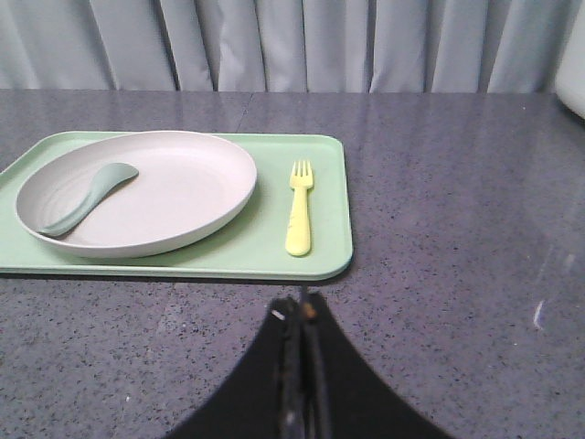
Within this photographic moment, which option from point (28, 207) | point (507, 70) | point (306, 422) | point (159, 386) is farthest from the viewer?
point (507, 70)

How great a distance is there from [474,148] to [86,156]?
0.462 meters

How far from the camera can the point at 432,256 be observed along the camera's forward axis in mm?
389

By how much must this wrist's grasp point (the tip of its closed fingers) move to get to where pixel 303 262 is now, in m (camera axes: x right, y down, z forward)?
(0.009, 0.014, 0.264)

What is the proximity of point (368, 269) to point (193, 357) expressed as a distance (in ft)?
0.517

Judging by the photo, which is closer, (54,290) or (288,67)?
(54,290)

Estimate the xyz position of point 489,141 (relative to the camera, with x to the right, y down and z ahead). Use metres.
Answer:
(0.257, -0.087, 0.583)

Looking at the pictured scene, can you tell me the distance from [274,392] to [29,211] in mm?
424

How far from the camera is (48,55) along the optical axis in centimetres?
75.6

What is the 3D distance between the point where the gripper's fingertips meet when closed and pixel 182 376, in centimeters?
20.4

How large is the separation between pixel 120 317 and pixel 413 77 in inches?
23.32

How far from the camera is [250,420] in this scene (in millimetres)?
65

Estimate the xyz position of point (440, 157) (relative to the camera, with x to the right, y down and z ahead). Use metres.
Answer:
(0.182, -0.062, 0.545)

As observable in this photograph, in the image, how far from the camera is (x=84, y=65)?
29.94 inches

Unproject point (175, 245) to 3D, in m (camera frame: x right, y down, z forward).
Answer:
(-0.096, 0.031, 0.378)

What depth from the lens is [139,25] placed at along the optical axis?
715 millimetres

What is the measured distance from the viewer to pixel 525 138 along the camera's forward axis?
1.926ft

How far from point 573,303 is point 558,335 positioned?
40 millimetres

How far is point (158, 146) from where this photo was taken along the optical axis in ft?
1.771

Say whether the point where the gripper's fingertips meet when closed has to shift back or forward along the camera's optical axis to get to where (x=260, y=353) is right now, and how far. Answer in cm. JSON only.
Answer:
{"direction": "back", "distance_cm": 3.1}

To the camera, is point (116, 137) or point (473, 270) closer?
point (473, 270)

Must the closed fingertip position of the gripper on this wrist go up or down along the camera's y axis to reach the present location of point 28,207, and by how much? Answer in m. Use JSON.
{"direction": "up", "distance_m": 0.034}

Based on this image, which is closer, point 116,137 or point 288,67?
point 116,137

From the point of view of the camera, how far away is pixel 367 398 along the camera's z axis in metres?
0.070

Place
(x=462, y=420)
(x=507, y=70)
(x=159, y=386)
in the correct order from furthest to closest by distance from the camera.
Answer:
(x=507, y=70) → (x=159, y=386) → (x=462, y=420)

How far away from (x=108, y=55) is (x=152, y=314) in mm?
561

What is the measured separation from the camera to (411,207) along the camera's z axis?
0.455 m
